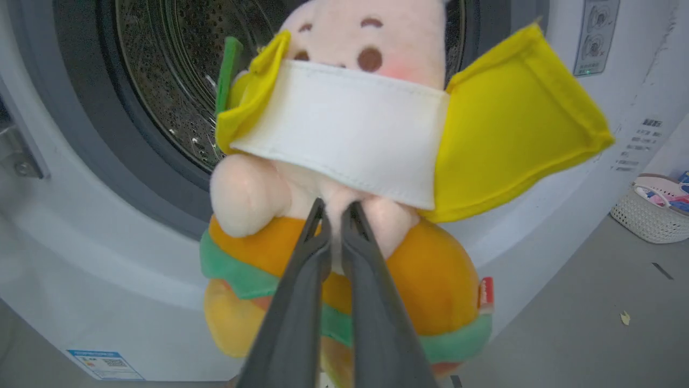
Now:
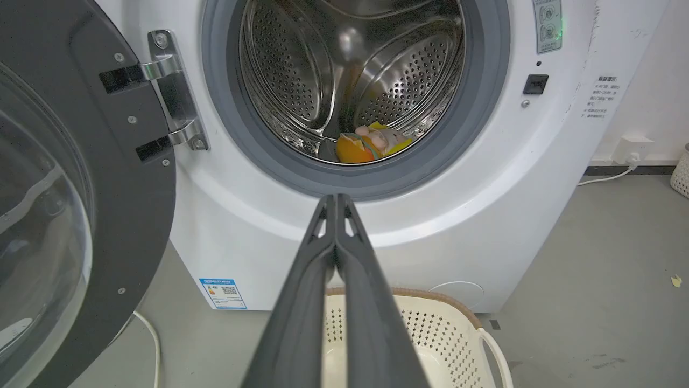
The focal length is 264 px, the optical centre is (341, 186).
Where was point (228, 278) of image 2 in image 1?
[109, 350]
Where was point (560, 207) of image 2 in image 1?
[554, 270]
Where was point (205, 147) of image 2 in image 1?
[38, 174]
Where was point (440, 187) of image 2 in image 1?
hidden
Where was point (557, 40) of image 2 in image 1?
[601, 61]
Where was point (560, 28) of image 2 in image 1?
[608, 43]
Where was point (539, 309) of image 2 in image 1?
[502, 357]
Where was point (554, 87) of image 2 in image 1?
hidden
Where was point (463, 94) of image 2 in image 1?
hidden
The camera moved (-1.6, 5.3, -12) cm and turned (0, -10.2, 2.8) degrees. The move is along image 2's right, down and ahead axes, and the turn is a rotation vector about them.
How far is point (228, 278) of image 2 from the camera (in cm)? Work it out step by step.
In image 1: (109, 350)
Lens distortion: too large to triangulate
Depth by eye ~ 49.5 cm
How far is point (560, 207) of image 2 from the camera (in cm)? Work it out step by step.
In image 1: (554, 270)
Lens distortion: too large to triangulate
Depth by eye ~ 36.2 cm
